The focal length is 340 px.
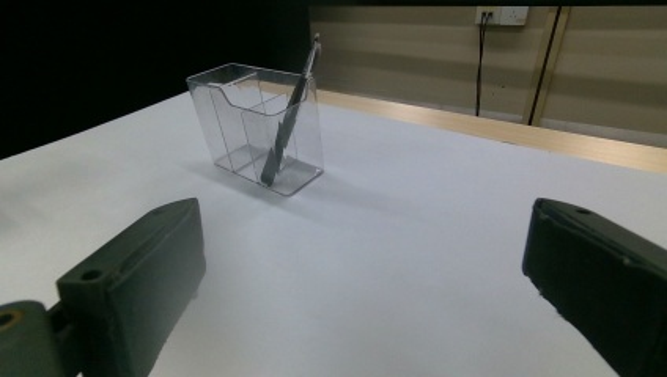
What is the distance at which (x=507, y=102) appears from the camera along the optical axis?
1393mm

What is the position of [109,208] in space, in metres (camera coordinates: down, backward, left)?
(0.020, -0.341, 0.225)

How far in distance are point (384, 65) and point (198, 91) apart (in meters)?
1.391

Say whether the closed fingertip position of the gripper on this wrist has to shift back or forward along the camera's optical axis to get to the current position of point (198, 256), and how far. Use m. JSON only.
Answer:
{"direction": "back", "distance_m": 0.029}

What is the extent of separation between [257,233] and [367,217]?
0.095 meters

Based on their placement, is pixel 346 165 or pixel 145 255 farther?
pixel 346 165

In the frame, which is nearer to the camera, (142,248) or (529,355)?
(142,248)

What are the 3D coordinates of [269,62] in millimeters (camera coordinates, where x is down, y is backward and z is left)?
(-461, -1250, 231)

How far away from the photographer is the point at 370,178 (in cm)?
34.5

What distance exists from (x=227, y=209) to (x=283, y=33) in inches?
43.84

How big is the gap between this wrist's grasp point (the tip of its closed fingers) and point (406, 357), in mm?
126

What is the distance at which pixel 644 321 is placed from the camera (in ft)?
0.194

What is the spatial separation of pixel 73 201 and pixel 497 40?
1419mm

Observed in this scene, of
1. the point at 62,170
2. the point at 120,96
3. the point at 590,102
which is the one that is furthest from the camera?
the point at 590,102

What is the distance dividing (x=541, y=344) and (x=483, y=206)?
0.416 feet

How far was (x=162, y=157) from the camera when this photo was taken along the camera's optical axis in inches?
16.64

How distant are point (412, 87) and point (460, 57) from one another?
0.245 meters

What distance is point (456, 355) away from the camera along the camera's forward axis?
0.630ft

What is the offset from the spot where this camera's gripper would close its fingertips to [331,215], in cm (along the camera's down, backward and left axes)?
(1.8, -19.1, 1.0)

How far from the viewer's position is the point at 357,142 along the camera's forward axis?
1.349ft

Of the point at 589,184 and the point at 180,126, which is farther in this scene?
the point at 180,126

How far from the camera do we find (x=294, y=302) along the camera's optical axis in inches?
9.10

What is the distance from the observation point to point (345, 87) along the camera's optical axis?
176.6 centimetres

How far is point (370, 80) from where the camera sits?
1.669 m

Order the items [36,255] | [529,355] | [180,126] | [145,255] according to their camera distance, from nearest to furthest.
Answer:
[145,255]
[529,355]
[36,255]
[180,126]

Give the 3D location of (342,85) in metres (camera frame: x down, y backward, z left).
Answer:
(-0.531, -1.774, -0.048)

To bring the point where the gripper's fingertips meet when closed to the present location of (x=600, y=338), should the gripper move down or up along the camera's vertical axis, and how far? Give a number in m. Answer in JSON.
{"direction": "down", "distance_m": 0.023}
